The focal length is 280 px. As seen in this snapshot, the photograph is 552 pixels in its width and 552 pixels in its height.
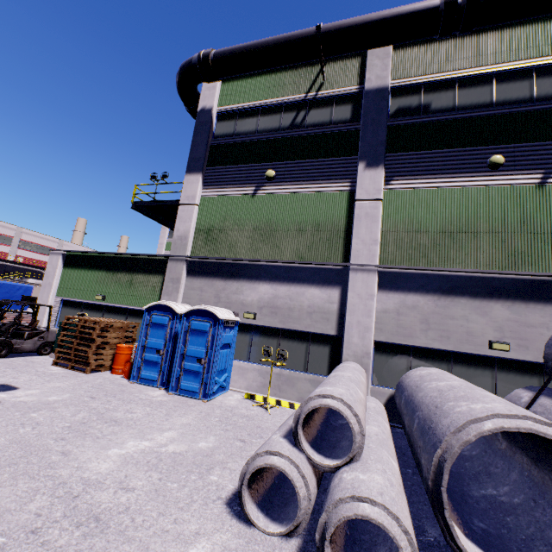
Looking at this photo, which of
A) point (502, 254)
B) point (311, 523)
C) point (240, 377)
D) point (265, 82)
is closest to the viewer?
point (311, 523)

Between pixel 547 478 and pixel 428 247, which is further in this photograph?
pixel 428 247

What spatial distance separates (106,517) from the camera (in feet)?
11.7

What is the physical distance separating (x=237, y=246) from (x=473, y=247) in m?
8.59

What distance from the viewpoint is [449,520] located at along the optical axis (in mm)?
3396

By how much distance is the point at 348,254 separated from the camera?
10.3 meters

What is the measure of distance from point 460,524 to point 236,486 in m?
3.34

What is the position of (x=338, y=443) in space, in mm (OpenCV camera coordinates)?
(1042, 2795, 4598)

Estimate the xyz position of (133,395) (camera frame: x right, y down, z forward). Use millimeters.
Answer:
(-4368, 3655, 8445)

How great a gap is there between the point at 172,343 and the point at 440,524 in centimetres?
842

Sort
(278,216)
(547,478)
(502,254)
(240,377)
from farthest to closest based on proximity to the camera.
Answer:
(278,216)
(240,377)
(502,254)
(547,478)

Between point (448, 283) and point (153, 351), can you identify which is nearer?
point (448, 283)

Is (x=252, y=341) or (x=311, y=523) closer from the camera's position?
(x=311, y=523)

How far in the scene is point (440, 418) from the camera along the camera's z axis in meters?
4.22

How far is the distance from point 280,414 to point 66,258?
46.8ft

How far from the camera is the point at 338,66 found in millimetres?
12008

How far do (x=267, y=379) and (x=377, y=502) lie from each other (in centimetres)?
754

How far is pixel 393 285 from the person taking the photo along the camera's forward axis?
956cm

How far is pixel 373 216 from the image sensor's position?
32.9 feet

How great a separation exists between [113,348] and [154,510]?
8.93 m

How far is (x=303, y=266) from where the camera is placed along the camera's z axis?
1073 cm

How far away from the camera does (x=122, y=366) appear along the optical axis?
10.7 metres

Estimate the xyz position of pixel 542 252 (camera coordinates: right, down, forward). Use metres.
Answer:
(8.13, -0.72, 8.43)
